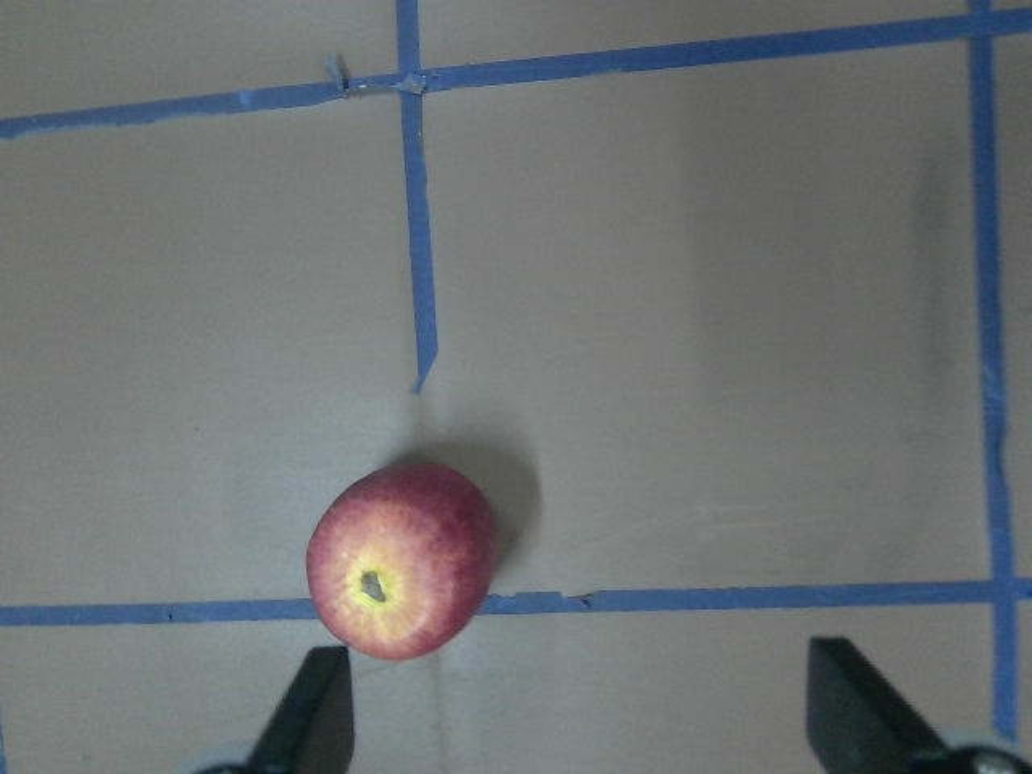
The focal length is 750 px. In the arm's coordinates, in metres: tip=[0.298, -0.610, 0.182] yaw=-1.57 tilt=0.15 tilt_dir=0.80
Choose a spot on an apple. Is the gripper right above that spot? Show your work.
Apple: at (399, 563)
Going straight down, the gripper lands at: (591, 512)
Gap right in the image ≈ -0.073 m
Gap up in the image ≈ -0.010 m
Image right, in the arm's axes = (cos(yaw), sin(yaw)) = (cos(-1.57), sin(-1.57)) = (0.001, -1.000)
Image up, in the arm's axes = (-sin(yaw), cos(yaw)) = (1.000, 0.001)
Move = gap right * image right + gap up * image up = -0.073 * (0.001, -1.000) + (-0.010) * (1.000, 0.001) = (-0.010, 0.073) m
New position = tip + move = (0.298, -0.610) + (-0.010, 0.073) = (0.288, -0.537) m
Distance to move = sqrt((-0.010)^2 + 0.073^2) = 0.074 m
Lined up (within 0.02 m)? 0.074 >= 0.02, so no
